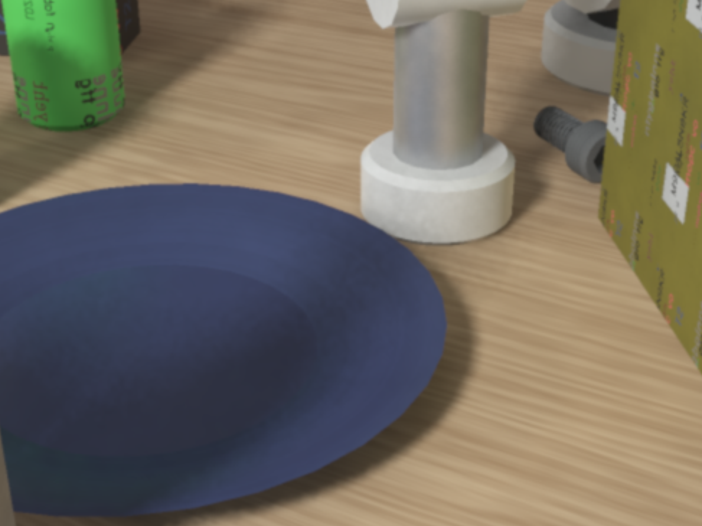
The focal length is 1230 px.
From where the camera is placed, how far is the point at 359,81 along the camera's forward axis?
2.606ft

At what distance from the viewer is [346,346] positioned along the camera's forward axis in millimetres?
508

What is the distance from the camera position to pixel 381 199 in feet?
1.96

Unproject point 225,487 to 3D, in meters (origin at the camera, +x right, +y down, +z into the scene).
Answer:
(-0.042, 0.075, 0.412)

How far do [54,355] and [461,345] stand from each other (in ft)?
0.56

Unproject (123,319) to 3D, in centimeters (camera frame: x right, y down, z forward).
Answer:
(-9.9, 2.4, 53.4)

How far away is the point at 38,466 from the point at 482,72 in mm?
277

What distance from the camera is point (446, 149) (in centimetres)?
58.8

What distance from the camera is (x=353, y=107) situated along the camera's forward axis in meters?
0.76

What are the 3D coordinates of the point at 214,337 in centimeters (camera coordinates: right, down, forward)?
(-5.8, 3.2, 52.1)

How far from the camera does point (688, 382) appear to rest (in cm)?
50.0

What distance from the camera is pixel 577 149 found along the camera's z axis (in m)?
0.65

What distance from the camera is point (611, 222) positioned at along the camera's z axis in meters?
0.60

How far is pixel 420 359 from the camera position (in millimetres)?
479
